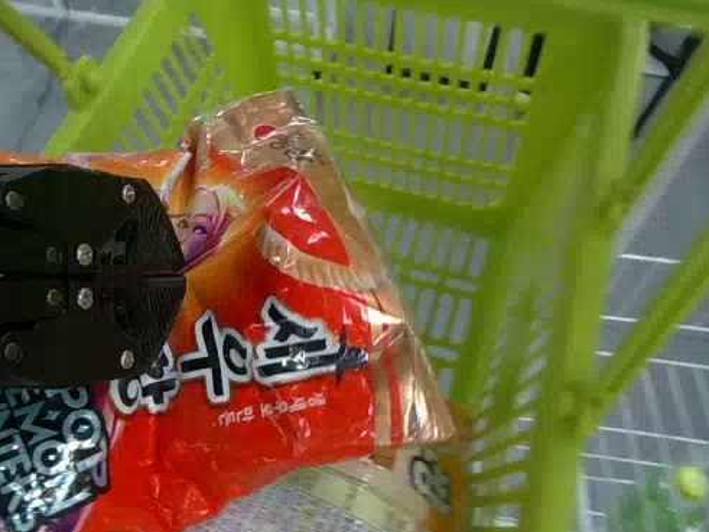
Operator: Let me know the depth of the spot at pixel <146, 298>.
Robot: 15 centimetres.
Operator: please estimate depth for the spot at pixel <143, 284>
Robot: 15 centimetres.
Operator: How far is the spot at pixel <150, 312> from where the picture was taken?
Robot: 16 centimetres.
